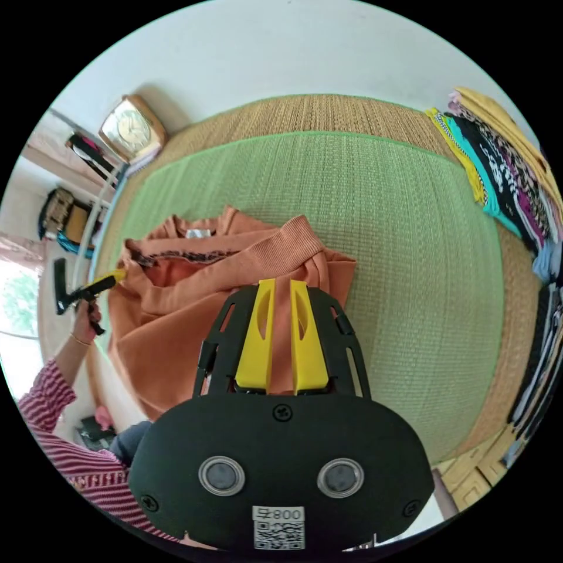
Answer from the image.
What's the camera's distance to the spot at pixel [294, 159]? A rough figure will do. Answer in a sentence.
It's roughly 296 millimetres from the lens.
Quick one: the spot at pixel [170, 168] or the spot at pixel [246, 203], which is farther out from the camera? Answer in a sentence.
The spot at pixel [170, 168] is further.
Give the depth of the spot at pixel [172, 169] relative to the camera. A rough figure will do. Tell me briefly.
406 millimetres.
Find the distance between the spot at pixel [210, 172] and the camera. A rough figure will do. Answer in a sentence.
It's roughly 351 millimetres from the lens.
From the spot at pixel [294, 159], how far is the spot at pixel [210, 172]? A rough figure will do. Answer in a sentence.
They're about 227 millimetres apart.
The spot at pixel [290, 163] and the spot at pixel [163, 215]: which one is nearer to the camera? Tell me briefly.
Should be the spot at pixel [290, 163].
